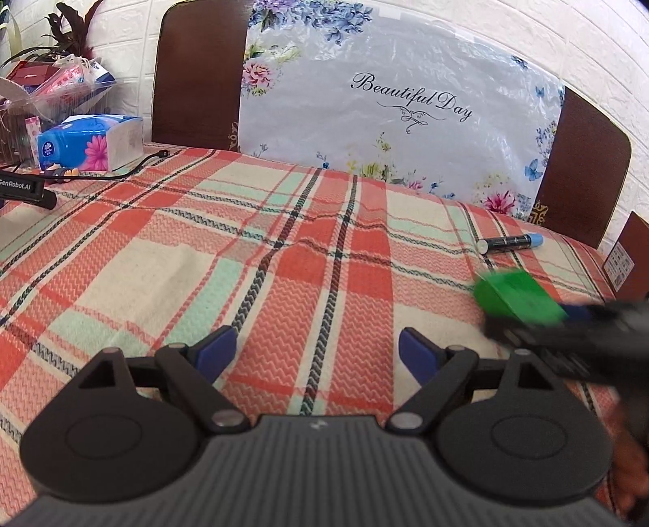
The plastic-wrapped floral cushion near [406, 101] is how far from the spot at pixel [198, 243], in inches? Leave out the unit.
12.6
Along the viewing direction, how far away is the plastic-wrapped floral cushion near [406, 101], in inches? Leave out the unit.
13.9
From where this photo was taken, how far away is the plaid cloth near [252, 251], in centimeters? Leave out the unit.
21.4
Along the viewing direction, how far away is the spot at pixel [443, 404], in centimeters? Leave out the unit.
6.3
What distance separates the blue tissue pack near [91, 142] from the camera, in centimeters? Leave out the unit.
26.2
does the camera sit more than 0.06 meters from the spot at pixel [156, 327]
yep
